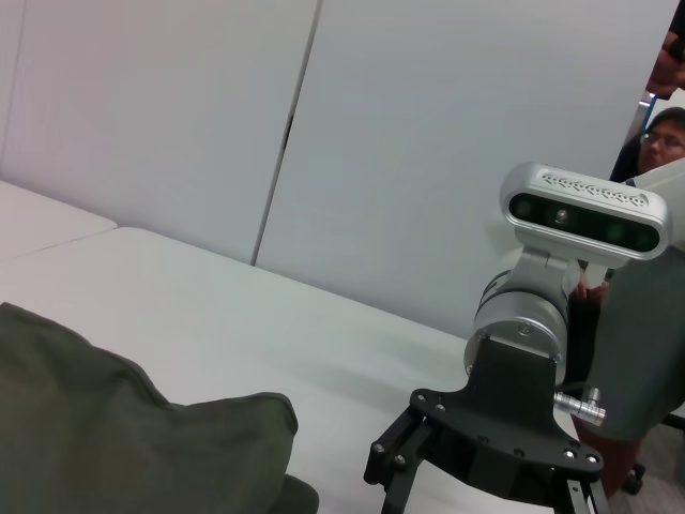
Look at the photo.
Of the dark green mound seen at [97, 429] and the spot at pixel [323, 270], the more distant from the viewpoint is the spot at pixel [323, 270].
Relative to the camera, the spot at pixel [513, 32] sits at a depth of 741 mm.
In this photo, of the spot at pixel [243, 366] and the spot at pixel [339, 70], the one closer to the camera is the spot at pixel [243, 366].
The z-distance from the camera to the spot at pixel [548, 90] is 748 mm.
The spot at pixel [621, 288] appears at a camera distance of 1094 mm.
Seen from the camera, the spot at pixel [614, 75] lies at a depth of 732 mm.
